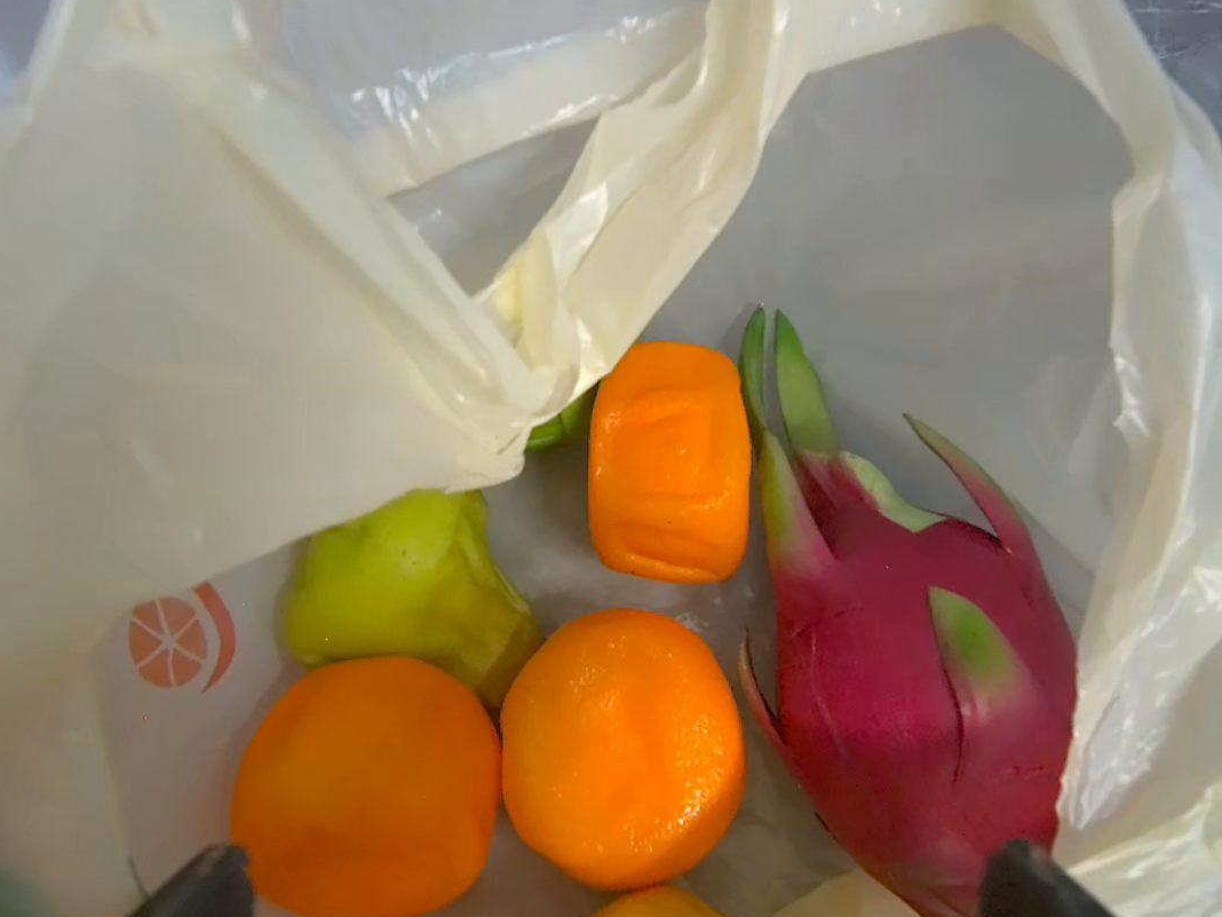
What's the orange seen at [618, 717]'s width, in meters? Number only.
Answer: 0.069
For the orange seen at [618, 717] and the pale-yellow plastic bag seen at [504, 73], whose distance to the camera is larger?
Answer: orange
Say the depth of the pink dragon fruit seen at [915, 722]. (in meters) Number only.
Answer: 0.190
